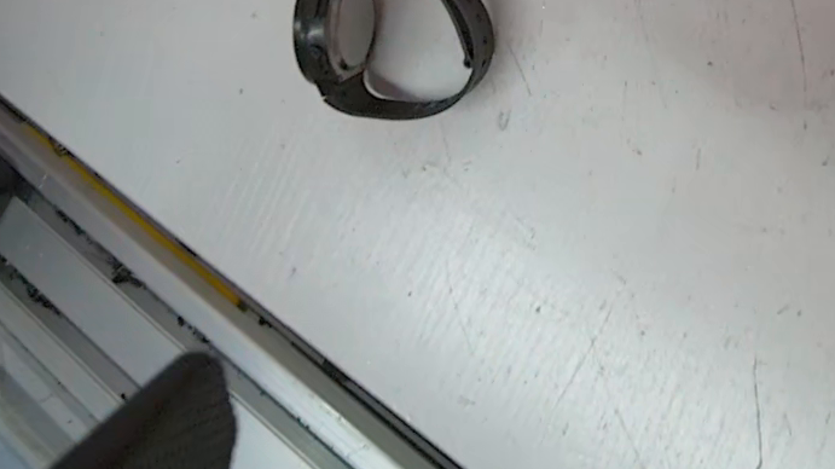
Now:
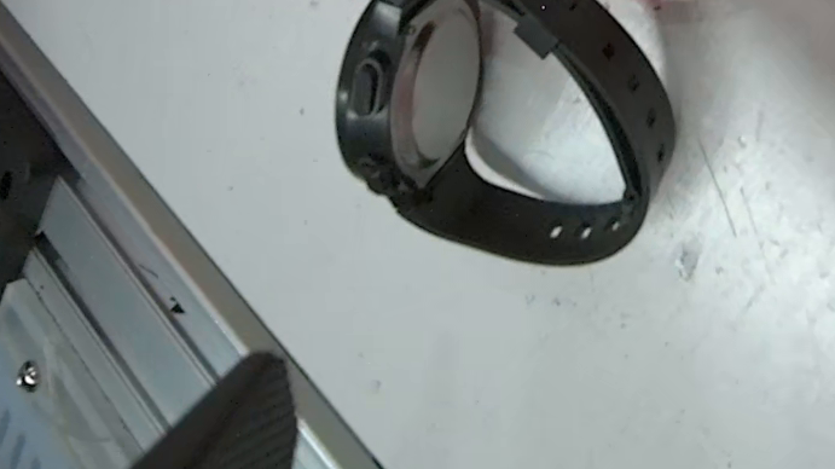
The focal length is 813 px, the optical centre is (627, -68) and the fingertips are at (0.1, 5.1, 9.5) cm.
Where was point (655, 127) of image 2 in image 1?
[482, 24]
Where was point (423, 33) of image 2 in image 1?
out of view
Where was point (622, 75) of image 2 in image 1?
out of view
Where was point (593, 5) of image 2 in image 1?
out of view
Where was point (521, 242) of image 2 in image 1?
[403, 114]
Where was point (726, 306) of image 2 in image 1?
[527, 138]
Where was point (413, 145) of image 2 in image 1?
[338, 57]
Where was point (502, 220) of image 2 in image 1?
[390, 107]
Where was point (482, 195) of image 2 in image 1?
[376, 100]
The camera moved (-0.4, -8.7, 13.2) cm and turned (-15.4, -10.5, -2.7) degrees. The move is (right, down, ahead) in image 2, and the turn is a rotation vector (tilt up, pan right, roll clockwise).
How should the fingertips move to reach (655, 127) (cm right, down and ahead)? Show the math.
Same point in image 1: (482, 24)
Lens distortion: small
Corrected for the turn = (482, 24) rotated by (15.4, 10.5, 2.7) degrees = (634, -200)
Disparity in y = -200 - 127 = -327 px
Pixels from centre = -200 - (-68) = -132 px
Depth = (focal length · move down - pixels from centre · move ahead) / disparity = (813 · (-8.7) - (-132) · 13.2) / (-327) = (-7073.1 - (-1742.4)) / (-327) = -5330.7 / (-327) = 16.3 cm
Right of the camera ≈ 0.6 cm
Down from the camera ≈ 3.6 cm
Offset = (right, down, depth) - fingertips = (0.6, 3.6, 16.3) - (0.1, 5.1, 9.5) = (0.5, -1.5, 6.8) cm
Between the fingers? no
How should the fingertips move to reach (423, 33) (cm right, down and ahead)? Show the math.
Same point in image 1: out of view, so can't triangulate
Depth ≈ 17.3 cm
Right of the camera ≈ -4.3 cm
Down from the camera ≈ 2.0 cm
Offset = (right, down, depth) - fingertips = (-4.3, 2.0, 17.3) - (0.1, 5.1, 9.5) = (-4.4, -3.1, 7.8) cm
Between the fingers? no
